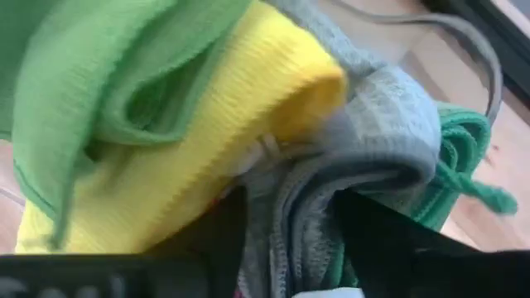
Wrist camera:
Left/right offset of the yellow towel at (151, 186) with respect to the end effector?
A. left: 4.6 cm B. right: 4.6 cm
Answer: A
